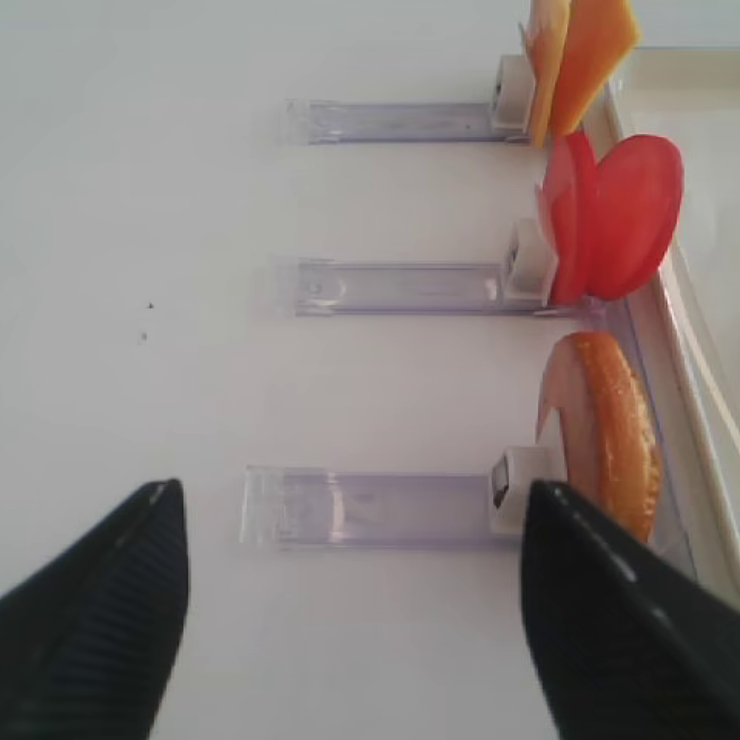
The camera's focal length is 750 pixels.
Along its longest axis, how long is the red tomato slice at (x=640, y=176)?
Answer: approx. 74 mm
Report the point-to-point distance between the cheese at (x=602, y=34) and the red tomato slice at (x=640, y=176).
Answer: approx. 106 mm
